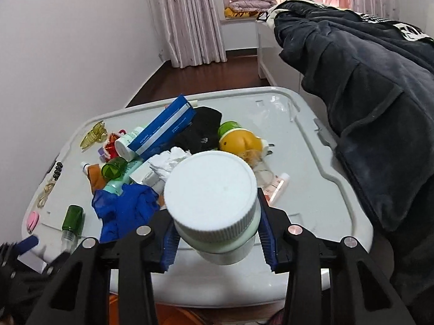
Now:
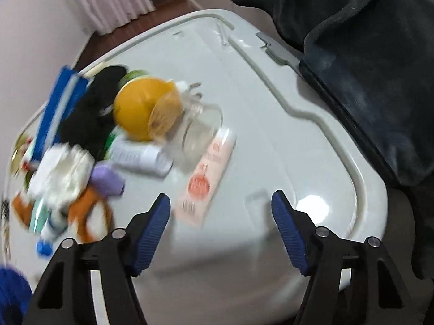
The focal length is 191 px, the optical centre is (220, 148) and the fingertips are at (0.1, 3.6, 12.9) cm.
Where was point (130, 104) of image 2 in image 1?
[235, 144]
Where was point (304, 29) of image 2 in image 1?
[345, 123]
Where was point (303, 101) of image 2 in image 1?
[332, 169]
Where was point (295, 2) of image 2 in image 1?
[343, 103]
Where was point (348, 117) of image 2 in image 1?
[356, 183]
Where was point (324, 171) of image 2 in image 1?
[335, 211]
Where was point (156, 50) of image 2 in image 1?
[241, 109]
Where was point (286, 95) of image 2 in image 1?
[323, 164]
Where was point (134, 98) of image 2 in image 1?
[239, 141]
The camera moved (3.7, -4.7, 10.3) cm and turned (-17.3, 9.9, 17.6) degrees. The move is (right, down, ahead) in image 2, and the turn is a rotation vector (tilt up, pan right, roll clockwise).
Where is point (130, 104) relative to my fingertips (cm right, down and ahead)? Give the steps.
Same point in image 1: (235, 144)
Lens distortion: too large to triangulate
Depth by eye ~ 14.2 cm
Right of the camera ~ -7.4 cm
Down from the camera ~ -3.6 cm
Offset = (right, down, depth) - fingertips = (-7.4, -3.6, 14.2) - (0.1, 3.6, 12.9) = (-7.5, -7.2, 1.3) cm
Between the fingers? no
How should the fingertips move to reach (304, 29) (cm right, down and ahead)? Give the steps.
Same point in image 1: (345, 123)
Lens distortion: too large to triangulate
Depth by eye ~ 18.1 cm
Right of the camera ~ 10.2 cm
Down from the camera ~ -14.4 cm
Offset = (right, down, depth) - fingertips = (10.2, -14.4, 18.1) - (0.1, 3.6, 12.9) = (10.1, -18.0, 5.2) cm
Between the fingers? no
